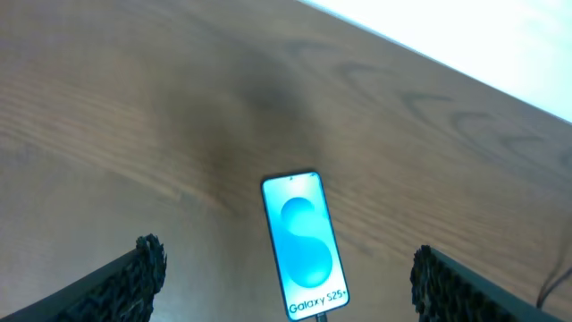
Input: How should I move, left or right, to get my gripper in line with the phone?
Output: Right, that's it.
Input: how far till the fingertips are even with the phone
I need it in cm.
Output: Around 18.3 centimetres to go.
